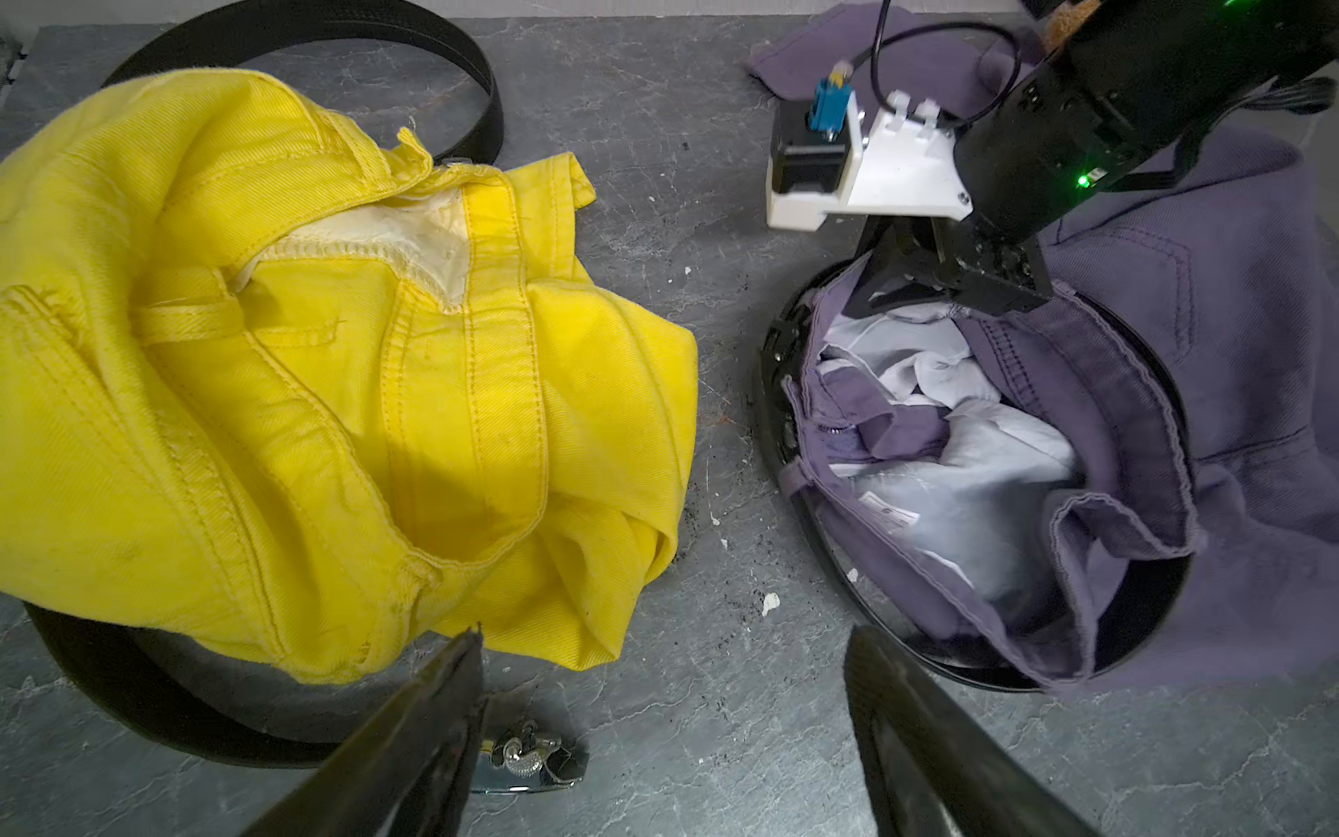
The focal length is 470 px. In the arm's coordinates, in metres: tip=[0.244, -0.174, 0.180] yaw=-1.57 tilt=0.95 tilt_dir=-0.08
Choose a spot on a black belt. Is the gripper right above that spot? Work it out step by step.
Black belt: pixel (137, 684)
Where the gripper would land: (632, 660)
Error right in the picture ≈ -0.224 m
Error up in the picture ≈ -0.008 m
Picture right, in the arm's axes = (cos(yaw), sin(yaw)) = (cos(-1.57), sin(-1.57)) = (0.001, -1.000)
Picture up, in the arm's axes = (-sin(yaw), cos(yaw)) = (1.000, 0.001)
Move = error right * picture right + error up * picture up = -0.224 * (0.001, -1.000) + (-0.008) * (1.000, 0.001) = (-0.008, 0.224) m
Goal = tip + move = (0.244, -0.174) + (-0.008, 0.224) = (0.236, 0.050) m
Distance to move = sqrt((-0.008)^2 + 0.224^2) = 0.224 m
Lined up (within 0.02 m)? 0.224 >= 0.02, so no
